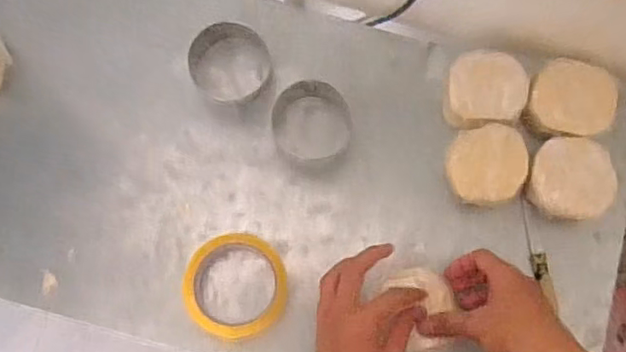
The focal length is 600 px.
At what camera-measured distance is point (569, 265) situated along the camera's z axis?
60.2cm

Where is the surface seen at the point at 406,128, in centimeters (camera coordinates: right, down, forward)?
(10.0, -5.1, 63.8)

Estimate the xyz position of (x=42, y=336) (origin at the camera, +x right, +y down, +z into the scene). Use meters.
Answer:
(-0.594, 0.354, 1.347)

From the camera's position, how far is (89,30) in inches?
25.57

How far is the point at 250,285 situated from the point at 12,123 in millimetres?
299

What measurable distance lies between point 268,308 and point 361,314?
12.8 cm

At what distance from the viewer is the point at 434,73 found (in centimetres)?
64.6

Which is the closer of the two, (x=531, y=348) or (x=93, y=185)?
(x=531, y=348)

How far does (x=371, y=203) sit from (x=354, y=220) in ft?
0.08

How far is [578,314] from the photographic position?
59.2 centimetres

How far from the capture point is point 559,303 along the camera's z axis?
0.60 meters

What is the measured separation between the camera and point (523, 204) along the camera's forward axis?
0.62m

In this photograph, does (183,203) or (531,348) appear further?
(183,203)

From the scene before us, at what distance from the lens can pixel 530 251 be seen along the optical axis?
60.8cm

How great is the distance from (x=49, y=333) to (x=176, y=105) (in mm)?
924

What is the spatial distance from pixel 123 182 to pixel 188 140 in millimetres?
80

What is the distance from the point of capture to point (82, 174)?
63.4cm

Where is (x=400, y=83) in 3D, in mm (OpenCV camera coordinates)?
(95, -99, 645)

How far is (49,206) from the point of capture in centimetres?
62.3

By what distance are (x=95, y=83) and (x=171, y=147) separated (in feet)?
0.34

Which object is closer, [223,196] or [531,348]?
[531,348]
